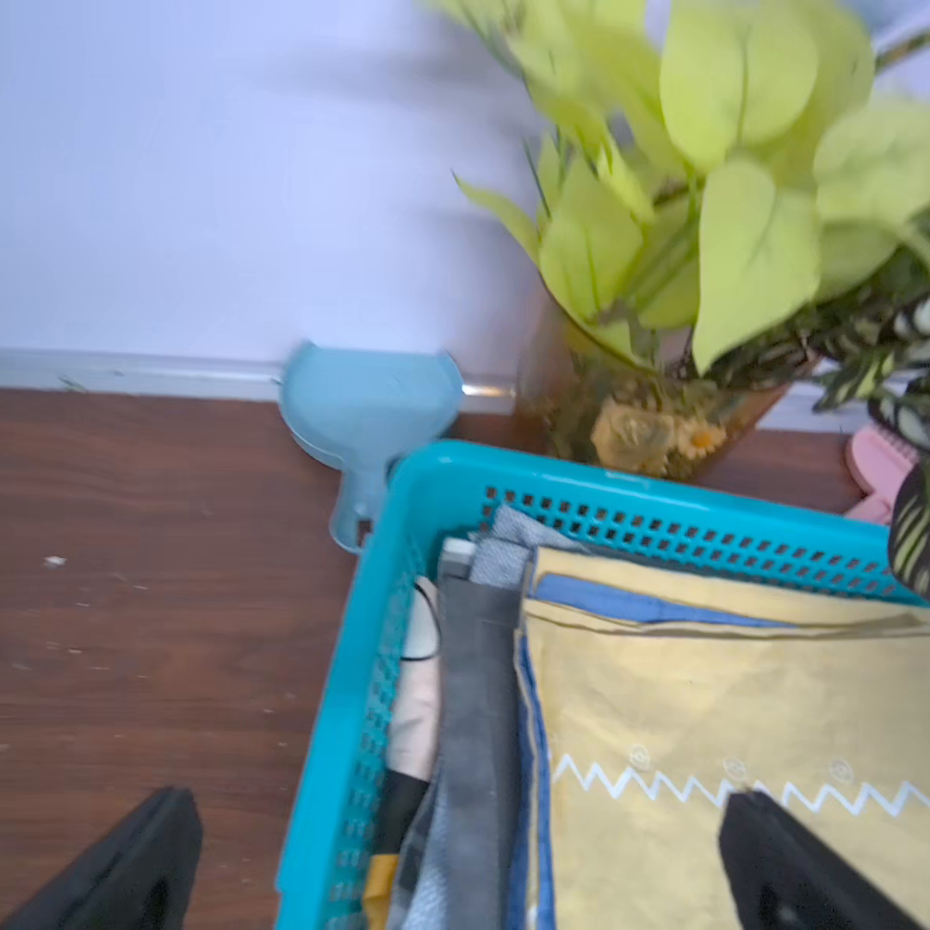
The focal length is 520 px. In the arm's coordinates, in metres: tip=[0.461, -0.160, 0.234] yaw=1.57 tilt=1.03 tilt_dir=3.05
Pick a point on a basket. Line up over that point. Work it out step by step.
Basket: at (718, 534)
Spot straight below the gripper: (409, 804)
Error right in the image ≈ 0.169 m
Error up in the image ≈ 0.124 m
Image right, in the arm's axes = (cos(yaw), sin(yaw)) = (cos(1.57), sin(1.57)) = (0.001, 1.000)
Image up, in the arm's axes = (-sin(yaw), cos(yaw)) = (-1.000, 0.001)
Move = error right · image right + error up · image up = 0.169 · (0.001, 1.000) + 0.124 · (-1.000, 0.001) = (-0.124, 0.169) m
Target = tip + move = (0.461, -0.160) + (-0.124, 0.169) = (0.337, 0.009) m
Distance to move = √((-0.124)² + 0.169²) = 0.210 m
Lined up already (within 0.02 m)? 0.210 ≥ 0.02, so no
